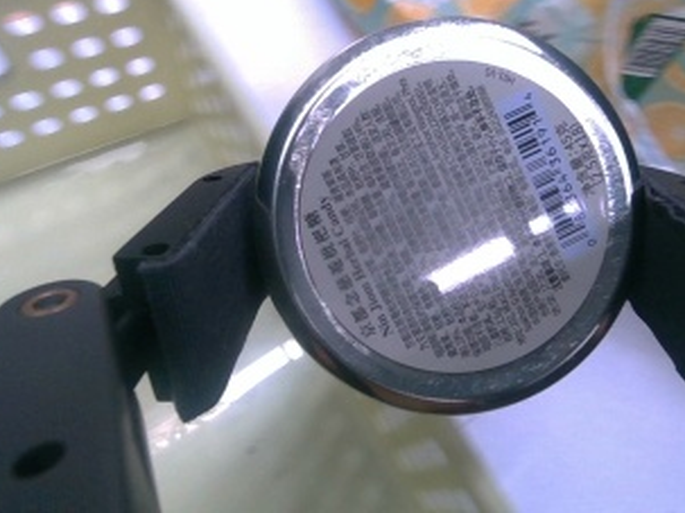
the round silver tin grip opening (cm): 6
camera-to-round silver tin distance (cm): 8
